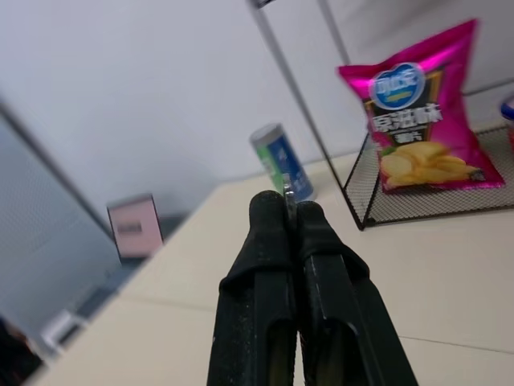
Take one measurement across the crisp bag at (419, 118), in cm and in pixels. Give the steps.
Actual size ≈ 17.3 cm
Opposite edges: (408, 47), (431, 185)
Apparent size = sqrt((431 - 408)^2 + (185 - 47)^2) = 140 px
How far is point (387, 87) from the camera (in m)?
0.371
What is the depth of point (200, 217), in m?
0.784
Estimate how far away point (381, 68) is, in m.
0.376
